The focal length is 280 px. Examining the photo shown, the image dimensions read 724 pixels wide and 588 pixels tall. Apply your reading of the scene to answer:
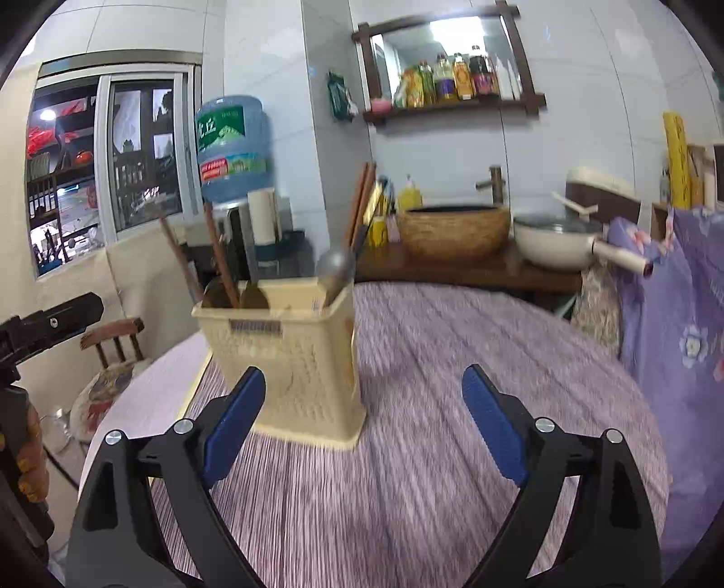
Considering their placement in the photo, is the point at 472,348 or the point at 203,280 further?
the point at 203,280

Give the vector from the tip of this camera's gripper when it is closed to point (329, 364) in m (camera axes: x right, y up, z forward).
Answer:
(-0.026, -0.018, 0.076)

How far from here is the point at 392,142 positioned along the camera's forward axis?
109.3cm

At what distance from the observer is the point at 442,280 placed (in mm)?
733

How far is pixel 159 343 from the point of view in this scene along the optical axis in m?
0.833

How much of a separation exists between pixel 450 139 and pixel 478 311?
0.839 meters

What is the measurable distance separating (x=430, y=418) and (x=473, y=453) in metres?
0.066

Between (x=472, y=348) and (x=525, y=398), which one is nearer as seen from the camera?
(x=525, y=398)

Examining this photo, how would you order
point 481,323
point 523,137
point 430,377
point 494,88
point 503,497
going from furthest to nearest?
1. point 523,137
2. point 494,88
3. point 481,323
4. point 430,377
5. point 503,497

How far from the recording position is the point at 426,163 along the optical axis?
3.481ft

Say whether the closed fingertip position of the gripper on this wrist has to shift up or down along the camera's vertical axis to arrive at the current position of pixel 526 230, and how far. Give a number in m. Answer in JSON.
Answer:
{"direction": "up", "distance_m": 0.196}

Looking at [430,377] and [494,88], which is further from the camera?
[494,88]

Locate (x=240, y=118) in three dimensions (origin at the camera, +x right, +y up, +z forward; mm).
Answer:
(-410, 581, 731)

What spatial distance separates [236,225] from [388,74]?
94.0 centimetres

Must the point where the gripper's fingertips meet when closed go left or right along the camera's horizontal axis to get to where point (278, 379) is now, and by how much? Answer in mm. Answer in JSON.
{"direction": "left", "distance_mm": 73}

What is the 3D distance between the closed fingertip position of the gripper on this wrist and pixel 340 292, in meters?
0.106

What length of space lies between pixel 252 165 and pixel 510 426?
98.1cm

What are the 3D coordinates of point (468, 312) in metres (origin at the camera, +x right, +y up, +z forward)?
(0.193, -0.037, 0.484)

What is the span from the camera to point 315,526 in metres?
0.164

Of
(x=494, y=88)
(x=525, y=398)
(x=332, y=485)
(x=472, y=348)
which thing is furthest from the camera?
(x=494, y=88)

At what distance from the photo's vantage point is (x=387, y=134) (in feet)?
3.564

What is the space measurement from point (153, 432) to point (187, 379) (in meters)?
0.122

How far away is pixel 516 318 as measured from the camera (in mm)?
435

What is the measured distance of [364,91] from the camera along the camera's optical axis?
1029 millimetres

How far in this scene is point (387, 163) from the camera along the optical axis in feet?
3.745

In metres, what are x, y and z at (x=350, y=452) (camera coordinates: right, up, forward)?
(-0.012, -0.158, 0.241)

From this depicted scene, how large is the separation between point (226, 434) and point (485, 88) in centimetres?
112.5
